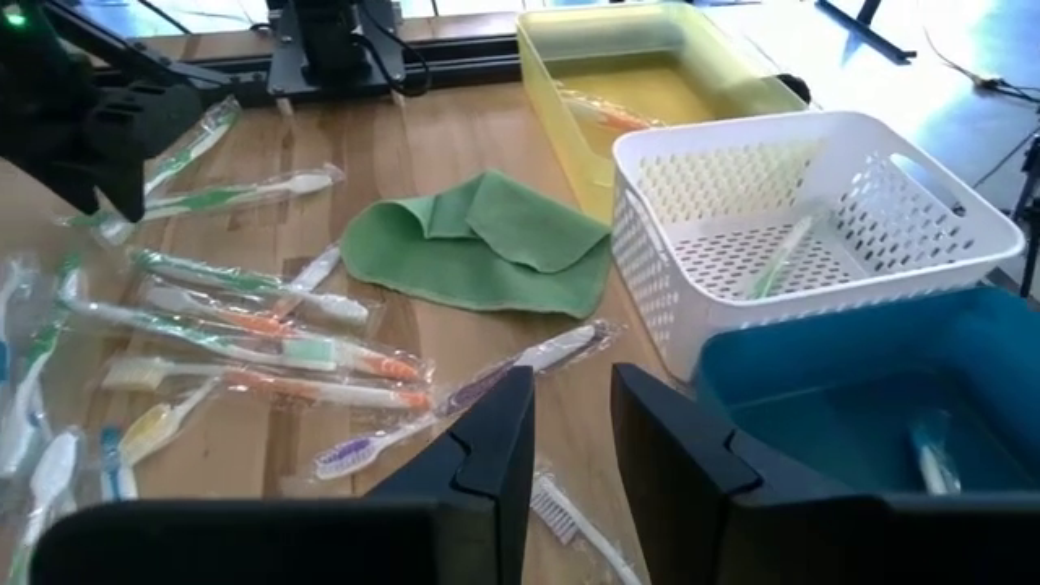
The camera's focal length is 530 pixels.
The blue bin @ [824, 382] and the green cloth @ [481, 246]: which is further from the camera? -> The green cloth.
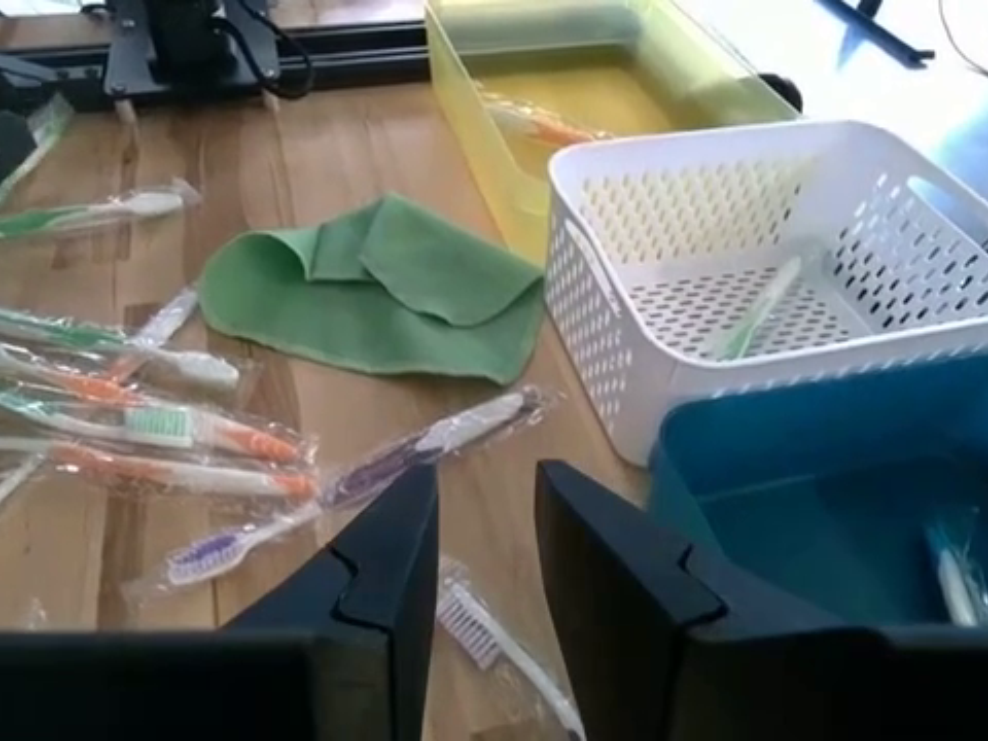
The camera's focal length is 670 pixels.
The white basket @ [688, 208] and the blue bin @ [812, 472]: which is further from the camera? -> The white basket.
